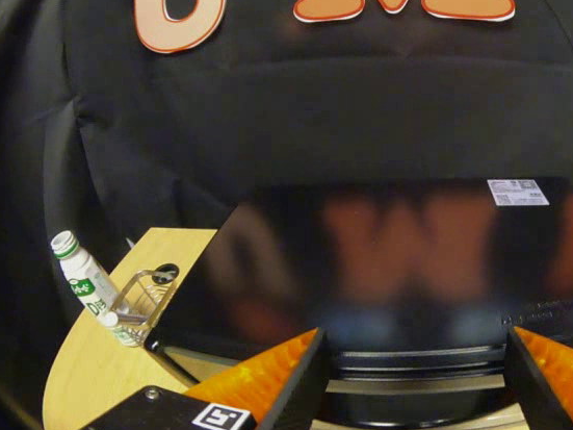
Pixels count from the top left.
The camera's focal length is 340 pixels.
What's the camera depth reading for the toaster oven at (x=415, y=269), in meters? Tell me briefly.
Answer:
I'd say 0.185 m.
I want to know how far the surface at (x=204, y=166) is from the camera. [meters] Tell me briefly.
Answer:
Its depth is about 0.721 m.
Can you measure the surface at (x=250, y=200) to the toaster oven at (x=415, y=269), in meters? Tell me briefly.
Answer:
approx 0.163 m
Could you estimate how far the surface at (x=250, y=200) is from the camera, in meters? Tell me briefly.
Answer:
It's 0.298 m away.
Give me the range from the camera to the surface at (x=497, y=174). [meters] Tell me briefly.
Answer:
Looks like 0.492 m.
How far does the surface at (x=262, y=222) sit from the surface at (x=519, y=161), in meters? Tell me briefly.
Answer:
Around 0.461 m.
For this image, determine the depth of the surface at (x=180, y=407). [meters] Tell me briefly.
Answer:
0.083 m from the camera.
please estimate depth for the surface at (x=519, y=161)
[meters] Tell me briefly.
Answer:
About 0.465 m.
